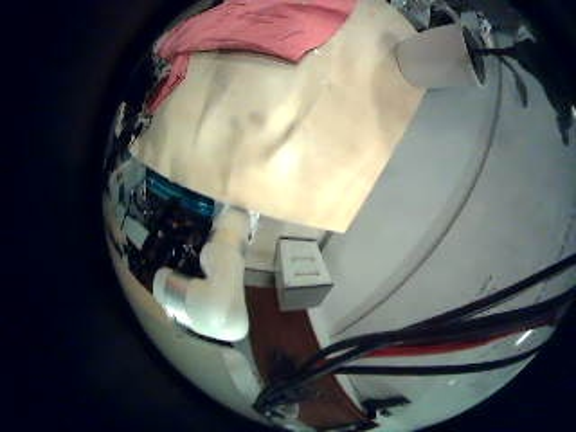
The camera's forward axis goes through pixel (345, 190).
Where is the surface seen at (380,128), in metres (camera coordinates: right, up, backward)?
(0.099, 0.174, -0.354)

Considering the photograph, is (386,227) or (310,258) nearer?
(386,227)

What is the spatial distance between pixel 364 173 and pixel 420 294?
70.1 cm

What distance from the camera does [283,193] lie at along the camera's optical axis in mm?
323

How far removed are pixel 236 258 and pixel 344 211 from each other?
1.039 feet

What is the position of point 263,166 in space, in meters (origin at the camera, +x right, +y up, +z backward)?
(-0.186, 0.054, -0.276)

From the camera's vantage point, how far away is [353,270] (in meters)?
0.93

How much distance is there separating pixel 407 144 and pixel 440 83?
25.20 inches

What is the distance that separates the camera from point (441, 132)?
0.69 m

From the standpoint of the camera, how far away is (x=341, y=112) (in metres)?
0.29

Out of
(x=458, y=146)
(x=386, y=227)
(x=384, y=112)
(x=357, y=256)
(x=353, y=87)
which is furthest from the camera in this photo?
(x=357, y=256)

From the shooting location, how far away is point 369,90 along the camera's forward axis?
0.29 metres

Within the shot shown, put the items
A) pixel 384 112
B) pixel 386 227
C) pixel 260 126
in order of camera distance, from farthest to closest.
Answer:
pixel 386 227 → pixel 384 112 → pixel 260 126

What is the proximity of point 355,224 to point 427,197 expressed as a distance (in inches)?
23.04

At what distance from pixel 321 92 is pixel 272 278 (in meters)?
1.96

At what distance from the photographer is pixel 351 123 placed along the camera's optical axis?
1.039 ft

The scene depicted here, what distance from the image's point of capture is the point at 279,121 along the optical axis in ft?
0.82

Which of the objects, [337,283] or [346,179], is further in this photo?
[337,283]

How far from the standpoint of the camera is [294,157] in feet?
0.98

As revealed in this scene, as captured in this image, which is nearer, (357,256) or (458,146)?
(458,146)

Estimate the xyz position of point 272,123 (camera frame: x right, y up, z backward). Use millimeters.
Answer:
(-154, 142, -246)

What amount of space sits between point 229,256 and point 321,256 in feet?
3.84

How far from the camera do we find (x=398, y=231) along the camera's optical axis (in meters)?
0.77
